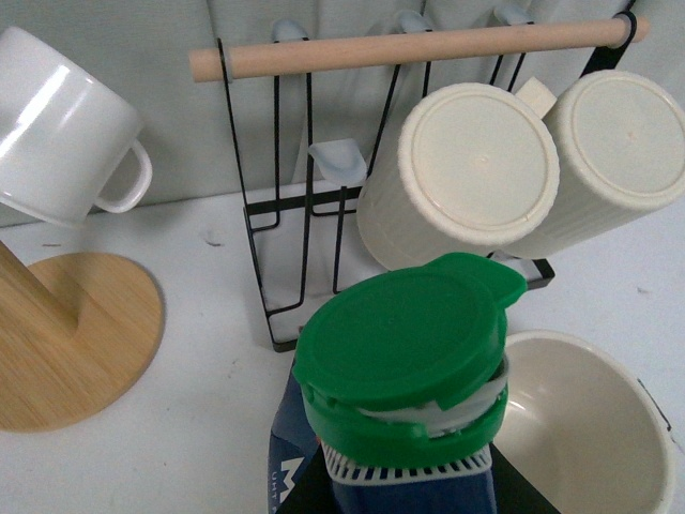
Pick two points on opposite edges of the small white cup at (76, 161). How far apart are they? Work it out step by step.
True span: about 7.3 cm
Edge pixels: (76, 64), (76, 223)
Apparent span = 223 - 64 = 159 px
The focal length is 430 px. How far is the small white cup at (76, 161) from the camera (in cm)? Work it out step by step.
Depth = focal length * true span / apparent span = 430 * 7.3 / 159 = 19.7 cm
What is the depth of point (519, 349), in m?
0.221
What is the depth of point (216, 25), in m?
0.235
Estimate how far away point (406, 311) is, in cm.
6.7
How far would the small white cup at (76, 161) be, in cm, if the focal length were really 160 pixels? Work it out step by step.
Depth = focal length * true span / apparent span = 160 * 7.3 / 159 = 7.3 cm
